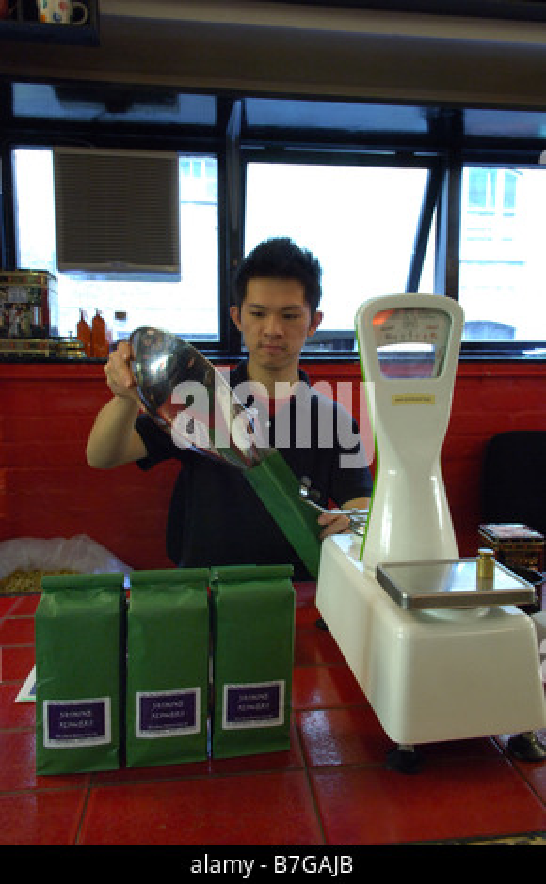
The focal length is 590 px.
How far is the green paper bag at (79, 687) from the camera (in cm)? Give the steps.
Edge pixels: (79, 575), (79, 773)
True size ≈ 19.1 cm
Size in the image = 773 - 575 = 198 px
Distance = focal length * true size / size in the image = 590 * 19.1 / 198 = 56.9 cm
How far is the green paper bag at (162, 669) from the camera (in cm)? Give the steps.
Edge pixels: (167, 570), (167, 764)
True size ≈ 19.0 cm
Size in the image = 764 - 570 = 194 px
Distance = focal length * true size / size in the image = 590 * 19.0 / 194 = 57.8 cm
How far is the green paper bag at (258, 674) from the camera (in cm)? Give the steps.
Edge pixels: (252, 567), (254, 755)
True size ≈ 19.1 cm
Size in the image = sqrt((254 - 252)^2 + (755 - 567)^2) = 188 px
Distance = focal length * true size / size in the image = 590 * 19.1 / 188 = 59.9 cm
